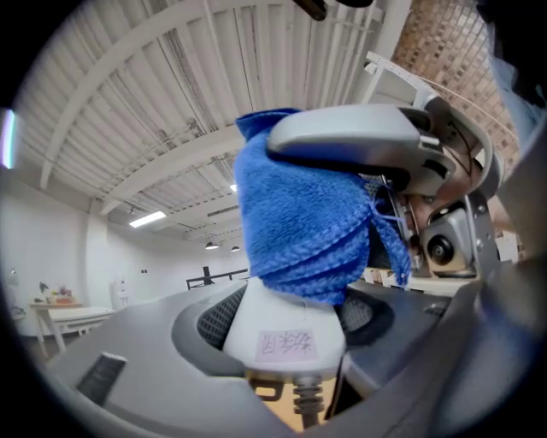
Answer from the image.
Q1. Which is further off, the surface at (312, 232) or the surface at (191, 276)?
A1. The surface at (191, 276).

Q2. Which is further off, the surface at (161, 222) or the surface at (193, 224)?
A2. The surface at (193, 224).

Q3. Which is further off, the surface at (353, 327) or the surface at (209, 105)?
A3. The surface at (209, 105).

Q4. I'm wondering how far the surface at (193, 224) is from the surface at (333, 218). Answer in centimetres.
A4. Approx. 480.7cm.

Q5. what is distance of the surface at (333, 218) to the camera
Answer in centimetres.
A5. Approx. 6.5cm.

Q6. How far off is the surface at (161, 222) from the surface at (312, 232), in centimetres?
A6. Approx. 440.1cm.

